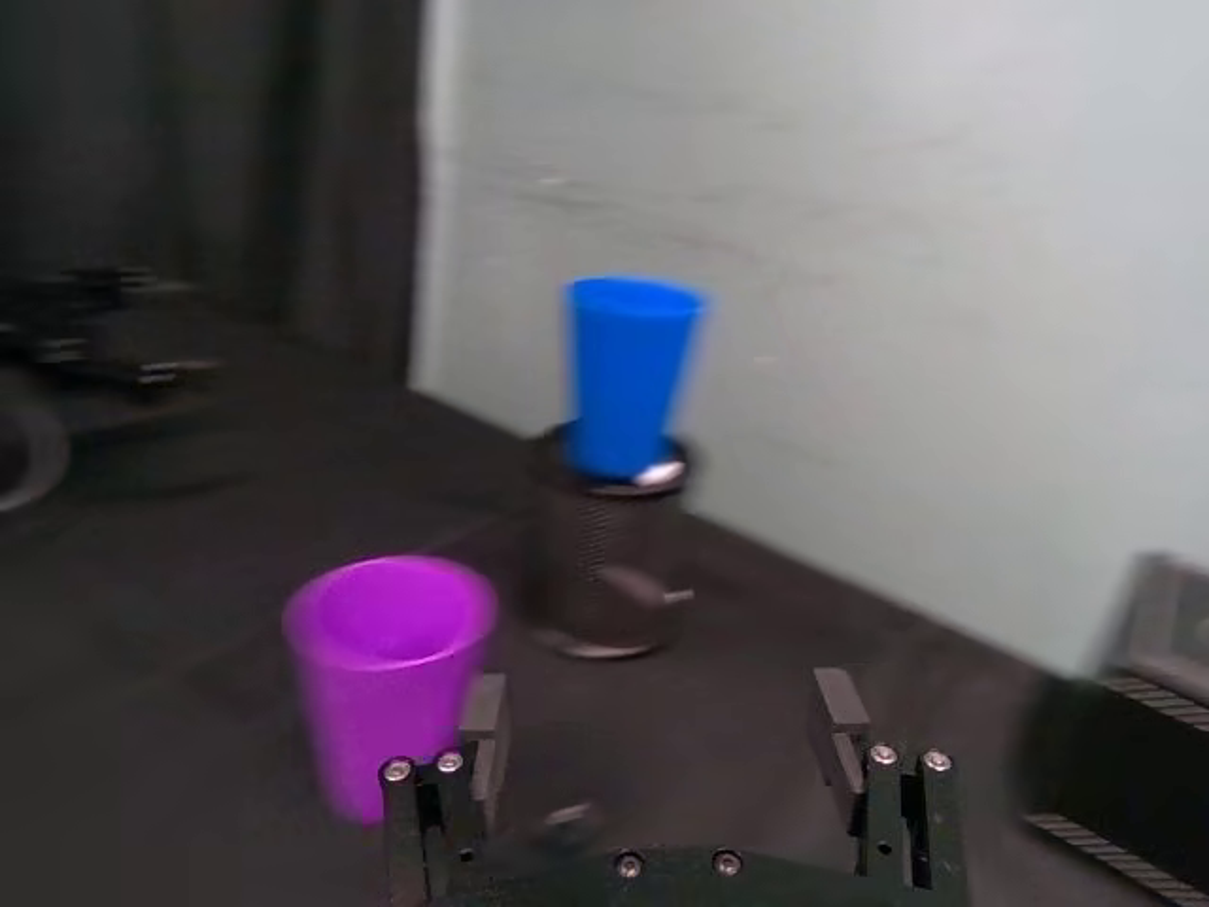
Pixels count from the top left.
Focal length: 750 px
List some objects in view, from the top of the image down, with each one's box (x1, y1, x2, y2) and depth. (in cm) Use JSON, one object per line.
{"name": "blue plastic cup", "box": [567, 276, 705, 480], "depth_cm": 31.3}
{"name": "black mesh pen holder", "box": [525, 427, 693, 658], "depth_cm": 36.2}
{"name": "purple plastic cup", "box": [283, 556, 495, 824], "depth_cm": 30.7}

